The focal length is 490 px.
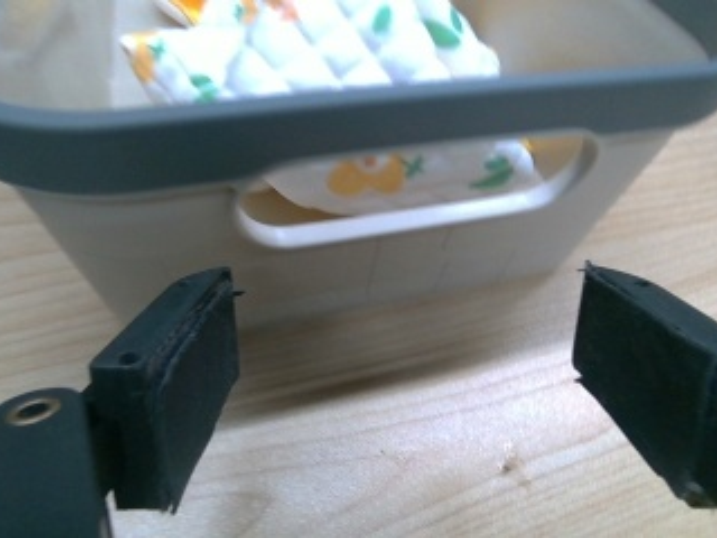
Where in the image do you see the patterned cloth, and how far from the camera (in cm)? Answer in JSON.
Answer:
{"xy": [310, 45], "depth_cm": 12.6}

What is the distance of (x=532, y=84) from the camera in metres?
0.096

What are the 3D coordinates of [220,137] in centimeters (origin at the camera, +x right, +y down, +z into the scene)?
(-2.4, -2.3, 8.4)

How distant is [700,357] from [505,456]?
0.086m

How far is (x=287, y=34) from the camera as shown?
0.410 feet

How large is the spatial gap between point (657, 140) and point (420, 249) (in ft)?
0.216

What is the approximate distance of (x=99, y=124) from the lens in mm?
77

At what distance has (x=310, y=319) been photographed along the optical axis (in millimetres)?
161

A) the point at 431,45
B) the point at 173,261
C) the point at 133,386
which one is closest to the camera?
the point at 133,386

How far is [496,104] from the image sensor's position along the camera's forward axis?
0.096 metres

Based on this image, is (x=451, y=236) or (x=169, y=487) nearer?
(x=169, y=487)

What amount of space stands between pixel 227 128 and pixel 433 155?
74mm

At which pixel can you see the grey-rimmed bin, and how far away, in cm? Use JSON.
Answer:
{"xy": [330, 124], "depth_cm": 8.8}

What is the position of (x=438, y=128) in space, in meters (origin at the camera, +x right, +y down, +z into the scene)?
(0.016, -0.028, 0.096)

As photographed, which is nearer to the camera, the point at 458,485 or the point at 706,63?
the point at 706,63

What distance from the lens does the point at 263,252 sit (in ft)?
0.384

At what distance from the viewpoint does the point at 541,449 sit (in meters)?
0.144

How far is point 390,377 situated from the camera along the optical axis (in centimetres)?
15.4
